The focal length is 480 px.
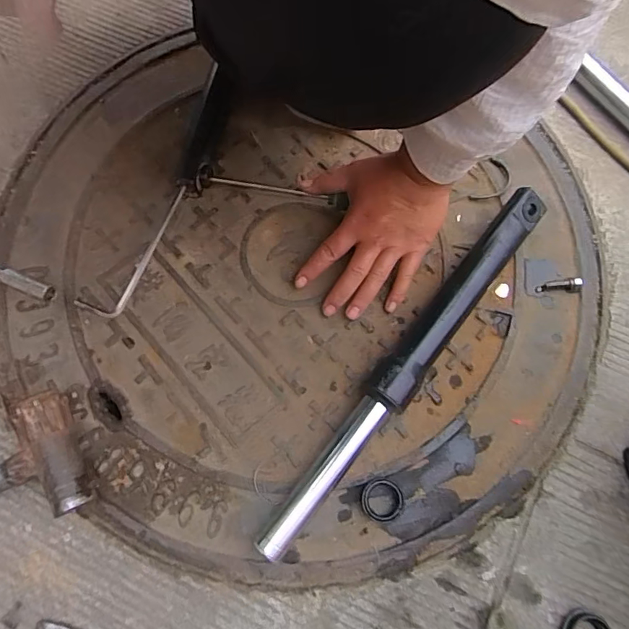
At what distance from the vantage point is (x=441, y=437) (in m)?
0.442

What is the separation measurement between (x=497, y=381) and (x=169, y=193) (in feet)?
1.246

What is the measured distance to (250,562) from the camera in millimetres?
404

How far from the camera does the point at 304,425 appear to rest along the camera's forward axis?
440 mm

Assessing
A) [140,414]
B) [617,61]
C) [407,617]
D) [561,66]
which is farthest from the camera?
[617,61]

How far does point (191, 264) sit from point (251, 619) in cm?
31.8

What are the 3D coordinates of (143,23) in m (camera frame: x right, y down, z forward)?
(-0.201, -0.342, 0.561)

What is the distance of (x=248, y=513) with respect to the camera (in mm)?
416

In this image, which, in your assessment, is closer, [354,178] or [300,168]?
[354,178]

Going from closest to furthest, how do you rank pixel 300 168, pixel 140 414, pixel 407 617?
pixel 407 617 < pixel 140 414 < pixel 300 168

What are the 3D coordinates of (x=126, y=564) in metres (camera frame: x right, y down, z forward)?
(-0.156, 0.207, 0.399)

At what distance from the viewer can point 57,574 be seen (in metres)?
0.396

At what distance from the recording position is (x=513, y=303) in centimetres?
47.9

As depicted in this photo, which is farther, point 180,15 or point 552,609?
point 180,15

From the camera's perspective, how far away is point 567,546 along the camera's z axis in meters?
0.415

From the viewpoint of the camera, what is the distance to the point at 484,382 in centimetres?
45.5

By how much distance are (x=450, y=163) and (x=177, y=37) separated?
1.193 feet

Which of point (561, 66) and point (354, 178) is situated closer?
point (561, 66)

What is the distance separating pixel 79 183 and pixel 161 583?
0.392 metres

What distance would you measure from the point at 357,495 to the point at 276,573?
9.3 cm

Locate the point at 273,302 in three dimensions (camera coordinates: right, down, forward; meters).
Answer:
(-0.040, -0.012, 0.472)

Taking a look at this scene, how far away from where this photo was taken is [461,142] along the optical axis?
0.353m

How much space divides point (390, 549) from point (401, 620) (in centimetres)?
5.2
